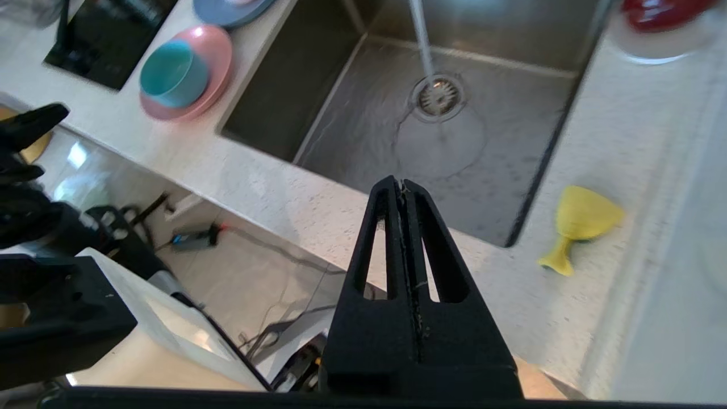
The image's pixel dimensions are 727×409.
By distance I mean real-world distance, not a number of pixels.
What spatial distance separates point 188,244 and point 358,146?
123.3 centimetres

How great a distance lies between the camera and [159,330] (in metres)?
0.331

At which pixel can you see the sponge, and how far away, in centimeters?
(579, 219), 38.8 centimeters

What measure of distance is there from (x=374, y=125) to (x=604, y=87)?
1.447 feet

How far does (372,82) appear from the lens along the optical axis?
82.5 cm

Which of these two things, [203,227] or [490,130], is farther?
[203,227]

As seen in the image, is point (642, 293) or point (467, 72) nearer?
point (642, 293)

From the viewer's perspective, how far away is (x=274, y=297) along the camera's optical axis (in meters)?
1.481

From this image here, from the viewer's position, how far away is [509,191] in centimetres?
64.8

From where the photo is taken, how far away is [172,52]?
0.664 metres

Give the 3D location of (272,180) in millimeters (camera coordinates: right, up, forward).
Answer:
(-139, 35, 540)

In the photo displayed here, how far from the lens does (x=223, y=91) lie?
2.101 feet

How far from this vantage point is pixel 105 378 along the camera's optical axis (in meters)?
0.283

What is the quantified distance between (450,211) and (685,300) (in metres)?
0.378

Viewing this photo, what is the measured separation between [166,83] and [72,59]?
0.398 metres

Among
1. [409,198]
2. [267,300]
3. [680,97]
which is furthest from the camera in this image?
[267,300]

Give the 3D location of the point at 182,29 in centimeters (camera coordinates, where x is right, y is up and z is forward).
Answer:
(-36.7, 34.9, 72.5)

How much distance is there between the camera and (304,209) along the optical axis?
1.651 feet
